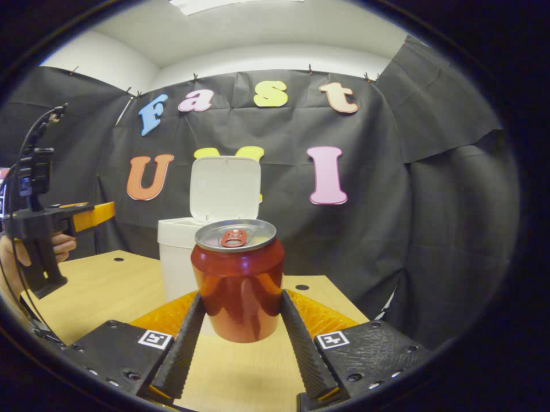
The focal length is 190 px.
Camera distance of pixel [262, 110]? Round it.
0.85 m

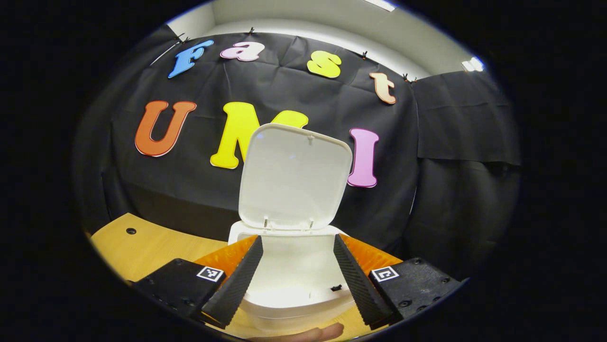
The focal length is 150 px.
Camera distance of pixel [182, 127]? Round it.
0.42 m

